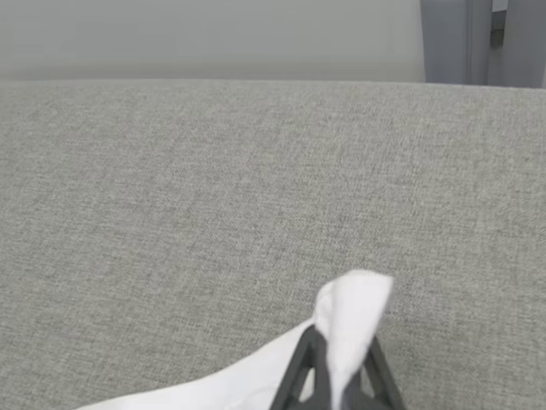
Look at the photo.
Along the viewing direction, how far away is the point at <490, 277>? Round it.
about 16 centimeters
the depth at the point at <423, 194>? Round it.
about 19 centimeters
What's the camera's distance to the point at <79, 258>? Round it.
about 21 centimeters
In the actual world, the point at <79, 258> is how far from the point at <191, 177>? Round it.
about 6 centimeters
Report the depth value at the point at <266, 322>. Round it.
about 17 centimeters
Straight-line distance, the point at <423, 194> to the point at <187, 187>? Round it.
about 10 centimeters
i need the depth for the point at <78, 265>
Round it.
about 21 centimeters
